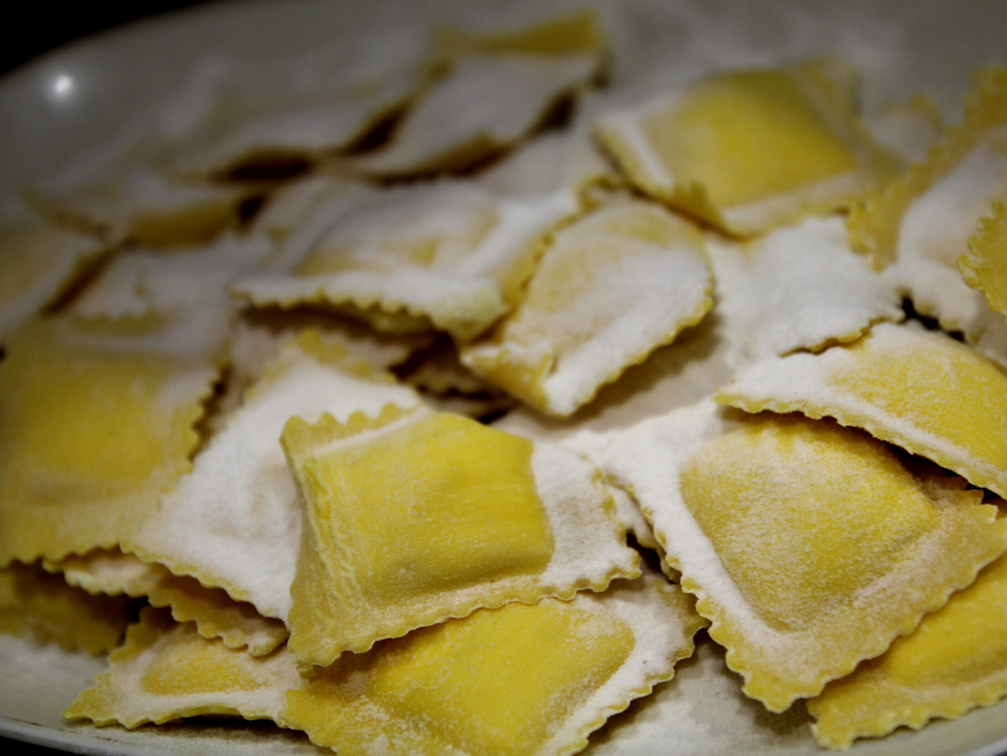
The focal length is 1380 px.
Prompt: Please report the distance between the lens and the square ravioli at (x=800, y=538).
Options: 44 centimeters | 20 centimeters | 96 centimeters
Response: 20 centimeters

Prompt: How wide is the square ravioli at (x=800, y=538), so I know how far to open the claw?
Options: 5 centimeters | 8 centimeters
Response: 5 centimeters

